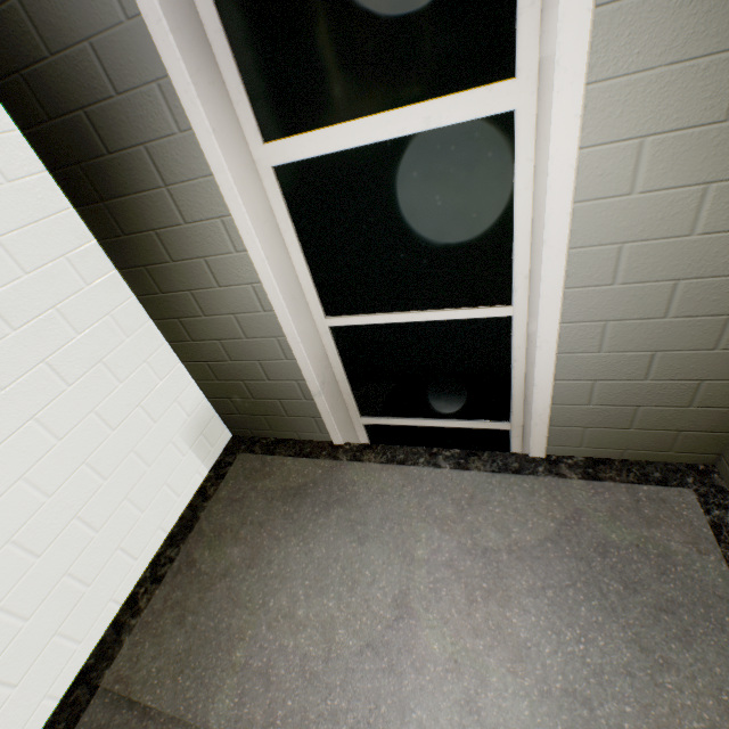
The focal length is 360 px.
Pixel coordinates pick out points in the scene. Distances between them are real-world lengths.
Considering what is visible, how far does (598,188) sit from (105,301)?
2.31 metres

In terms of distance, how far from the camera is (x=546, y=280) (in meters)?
1.44

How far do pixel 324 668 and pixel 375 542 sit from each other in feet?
1.86

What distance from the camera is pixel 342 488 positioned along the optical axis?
7.42 ft

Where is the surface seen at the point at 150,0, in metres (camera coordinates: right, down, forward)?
(-0.69, -1.17, 1.17)

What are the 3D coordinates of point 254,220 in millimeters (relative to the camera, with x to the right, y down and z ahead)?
(-490, -642, 1625)

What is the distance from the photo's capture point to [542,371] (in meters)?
1.72

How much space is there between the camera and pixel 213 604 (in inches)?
74.9

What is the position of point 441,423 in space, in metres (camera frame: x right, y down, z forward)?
(0.51, 0.39, 2.42)

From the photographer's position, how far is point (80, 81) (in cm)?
141

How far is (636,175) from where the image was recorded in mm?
1169

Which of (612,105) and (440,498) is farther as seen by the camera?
(440,498)

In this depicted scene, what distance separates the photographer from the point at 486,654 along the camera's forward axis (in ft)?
4.89

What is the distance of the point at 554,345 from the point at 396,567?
1.31 m

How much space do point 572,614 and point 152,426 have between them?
236 cm

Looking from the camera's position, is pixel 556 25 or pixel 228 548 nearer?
pixel 556 25

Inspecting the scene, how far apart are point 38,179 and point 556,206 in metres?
2.23

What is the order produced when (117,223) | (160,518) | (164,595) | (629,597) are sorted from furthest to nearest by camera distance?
(160,518), (164,595), (117,223), (629,597)

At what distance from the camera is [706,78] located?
99 cm

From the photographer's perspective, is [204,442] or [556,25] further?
[204,442]

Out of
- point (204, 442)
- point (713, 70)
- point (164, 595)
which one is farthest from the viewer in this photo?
point (204, 442)

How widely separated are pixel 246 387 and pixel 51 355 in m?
1.01

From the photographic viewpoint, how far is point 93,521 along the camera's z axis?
1.88 m
